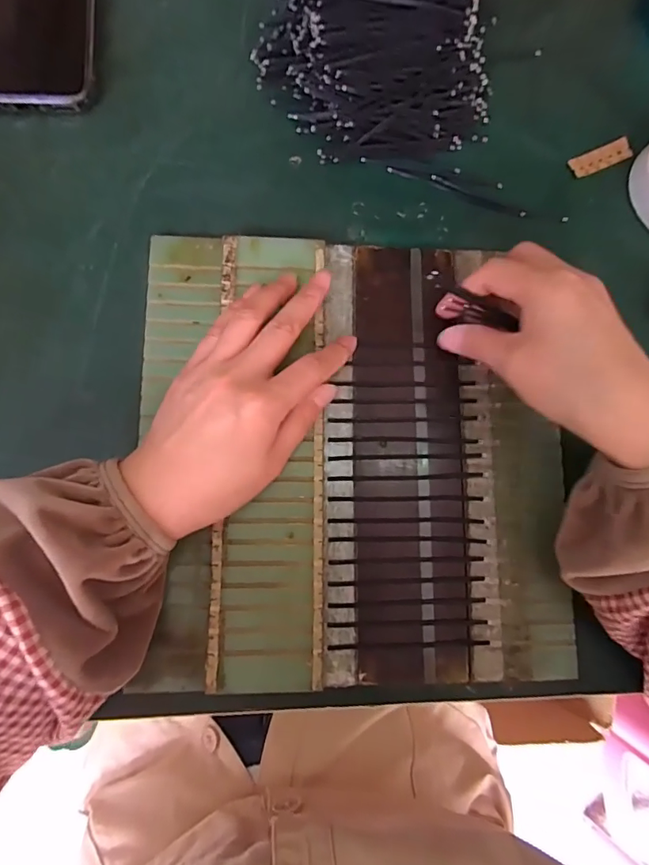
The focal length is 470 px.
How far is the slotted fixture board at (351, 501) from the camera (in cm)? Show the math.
Endpoints: (309, 241), (309, 695)
Real size ≈ 27.8 cm
Size in the image = 695 − 241 = 454 px
Depth = focal length × real size ÷ size in the image = 470 × 27.8 ÷ 454 = 28.8 cm
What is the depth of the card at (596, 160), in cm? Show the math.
Endpoints: (570, 171), (630, 146)
Real size ≈ 4.6 cm
Size in the image = √((630 − 570)² + (171 − 146)²) = 65 px
Depth = focal length × real size ÷ size in the image = 470 × 4.6 ÷ 65 = 33.3 cm
